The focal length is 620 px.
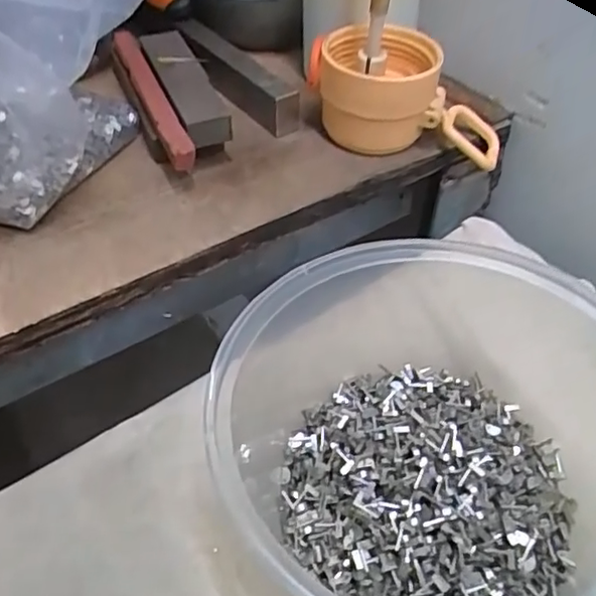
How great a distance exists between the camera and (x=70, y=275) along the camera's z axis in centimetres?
28.1

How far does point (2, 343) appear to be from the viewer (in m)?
0.261

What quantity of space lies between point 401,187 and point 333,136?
48 mm

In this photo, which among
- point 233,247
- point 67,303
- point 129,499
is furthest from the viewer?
point 233,247

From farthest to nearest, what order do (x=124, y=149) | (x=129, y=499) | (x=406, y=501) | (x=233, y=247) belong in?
(x=124, y=149) > (x=233, y=247) > (x=129, y=499) > (x=406, y=501)

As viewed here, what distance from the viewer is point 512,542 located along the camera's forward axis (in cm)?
20.7

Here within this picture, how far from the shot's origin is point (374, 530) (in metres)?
0.214

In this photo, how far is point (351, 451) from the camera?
0.758 ft

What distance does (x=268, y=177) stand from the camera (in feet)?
1.095

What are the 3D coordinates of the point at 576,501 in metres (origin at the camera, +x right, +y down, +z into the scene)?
(0.098, 0.071, 0.218)

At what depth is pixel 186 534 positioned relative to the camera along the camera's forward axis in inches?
8.91

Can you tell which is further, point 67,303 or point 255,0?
point 255,0

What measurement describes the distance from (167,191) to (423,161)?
140 millimetres

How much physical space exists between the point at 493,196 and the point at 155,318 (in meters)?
0.230

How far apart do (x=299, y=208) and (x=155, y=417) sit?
12.6cm

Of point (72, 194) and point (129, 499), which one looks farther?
point (72, 194)

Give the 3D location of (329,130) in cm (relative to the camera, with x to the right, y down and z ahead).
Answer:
(1.8, -9.4, 34.9)

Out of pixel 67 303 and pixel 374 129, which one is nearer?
pixel 67 303

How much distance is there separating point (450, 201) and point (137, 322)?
19.9 centimetres

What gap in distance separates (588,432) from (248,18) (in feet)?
1.037

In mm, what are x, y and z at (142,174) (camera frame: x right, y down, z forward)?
(-85, -67, 338)

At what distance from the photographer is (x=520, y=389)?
247 millimetres

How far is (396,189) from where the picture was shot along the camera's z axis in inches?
13.67
